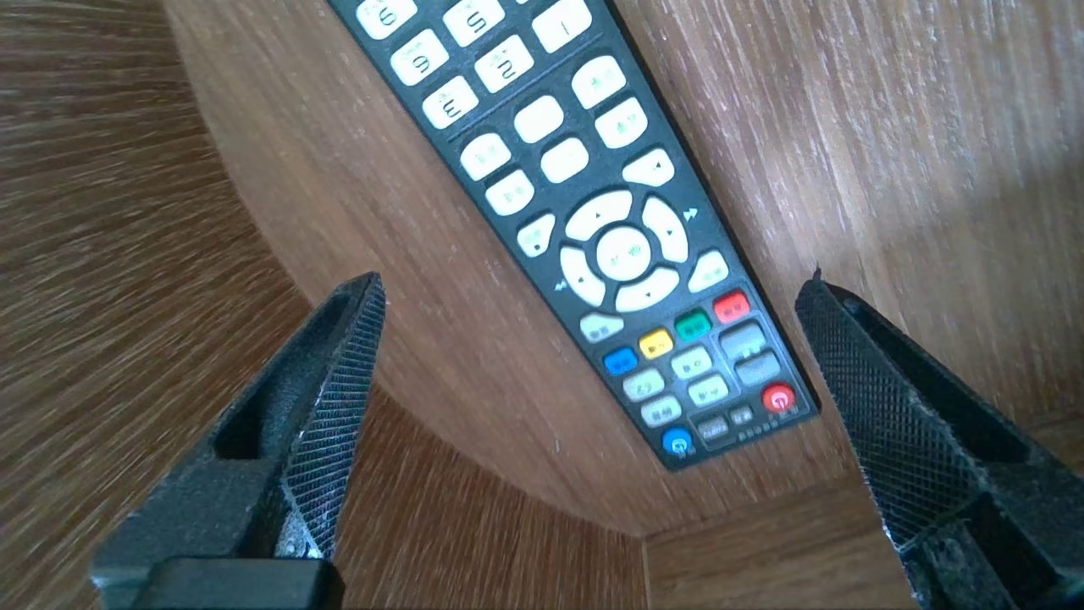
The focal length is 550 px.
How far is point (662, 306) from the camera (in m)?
0.140
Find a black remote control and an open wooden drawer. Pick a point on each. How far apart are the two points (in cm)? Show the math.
Black remote control: pixel (593, 212), depth ≈ 13.1 cm
Open wooden drawer: pixel (381, 212), depth ≈ 15.2 cm
Gap in the image plane ≈ 5.7 cm
Depth gap = 15.2 - 13.1 = 2.1 cm
Total distance = √(gap in the image plane² + depth gap²) = √(5.7² + 2.1²) = 6.1 cm
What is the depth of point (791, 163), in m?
0.136
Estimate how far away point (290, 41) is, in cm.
13.4
